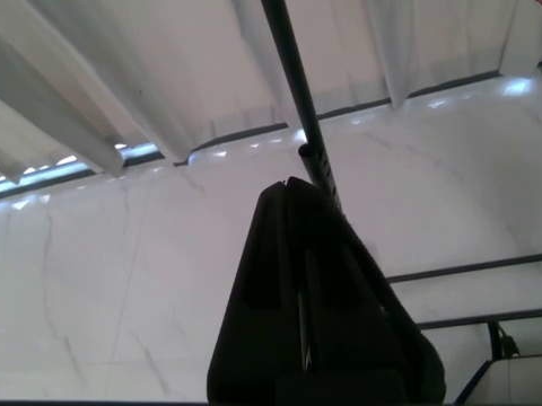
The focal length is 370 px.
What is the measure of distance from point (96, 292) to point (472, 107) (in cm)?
151.9

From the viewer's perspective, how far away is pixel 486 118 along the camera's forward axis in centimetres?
124.4

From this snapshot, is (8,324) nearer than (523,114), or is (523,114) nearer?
(523,114)

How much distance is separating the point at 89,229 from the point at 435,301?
4.394 feet

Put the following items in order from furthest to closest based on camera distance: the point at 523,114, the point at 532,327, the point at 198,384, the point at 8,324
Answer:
the point at 8,324 > the point at 523,114 > the point at 198,384 > the point at 532,327

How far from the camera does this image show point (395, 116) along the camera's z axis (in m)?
1.36

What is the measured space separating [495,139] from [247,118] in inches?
34.31

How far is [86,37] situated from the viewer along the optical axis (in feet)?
3.50

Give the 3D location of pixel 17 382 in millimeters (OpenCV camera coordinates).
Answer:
(-915, 651, 1266)

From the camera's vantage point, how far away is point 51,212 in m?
1.65

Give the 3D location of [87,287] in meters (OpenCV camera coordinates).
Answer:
(-0.713, 0.327, 1.385)

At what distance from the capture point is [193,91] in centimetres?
135.4

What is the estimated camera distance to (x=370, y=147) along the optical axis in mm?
1326

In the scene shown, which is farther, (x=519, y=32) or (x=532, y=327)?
(x=519, y=32)

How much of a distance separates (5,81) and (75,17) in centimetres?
37.6

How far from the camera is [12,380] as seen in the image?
1273 millimetres

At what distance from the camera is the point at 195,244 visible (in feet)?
4.40

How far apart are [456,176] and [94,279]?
1.35 metres

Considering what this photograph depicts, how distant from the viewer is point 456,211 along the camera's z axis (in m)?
1.12

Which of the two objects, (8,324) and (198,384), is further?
(8,324)

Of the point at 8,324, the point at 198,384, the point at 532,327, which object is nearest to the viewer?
the point at 532,327

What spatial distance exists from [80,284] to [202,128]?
793 mm

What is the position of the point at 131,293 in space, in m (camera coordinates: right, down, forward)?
(-0.509, 0.333, 1.312)
